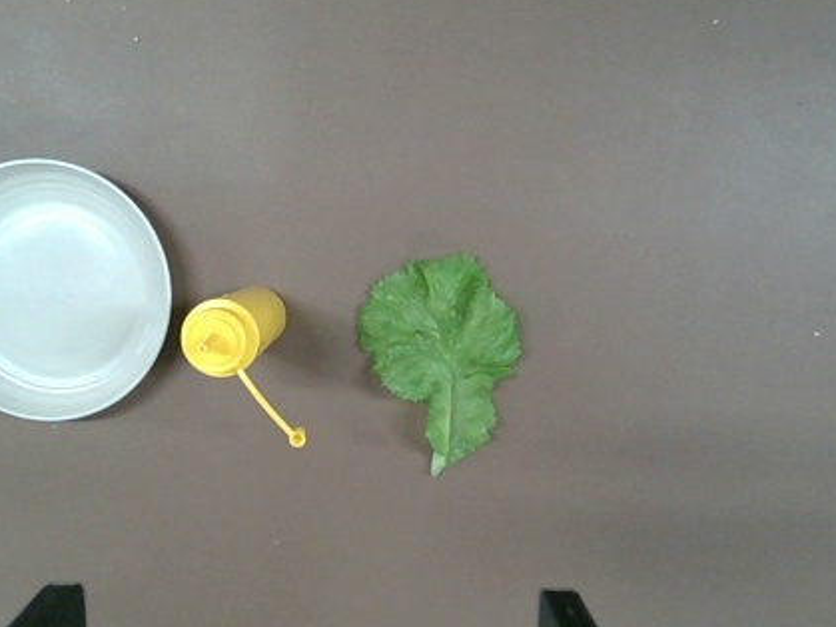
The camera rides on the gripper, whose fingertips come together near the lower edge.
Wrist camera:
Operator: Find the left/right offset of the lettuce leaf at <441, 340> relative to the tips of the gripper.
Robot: right 0.069 m
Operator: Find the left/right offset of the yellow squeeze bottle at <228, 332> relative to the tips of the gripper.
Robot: left 0.069 m
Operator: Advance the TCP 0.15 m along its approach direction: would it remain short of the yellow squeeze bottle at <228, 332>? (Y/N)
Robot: Y
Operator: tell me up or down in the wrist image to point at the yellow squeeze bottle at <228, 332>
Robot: up
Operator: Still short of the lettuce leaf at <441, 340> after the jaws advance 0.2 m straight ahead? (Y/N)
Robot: Y
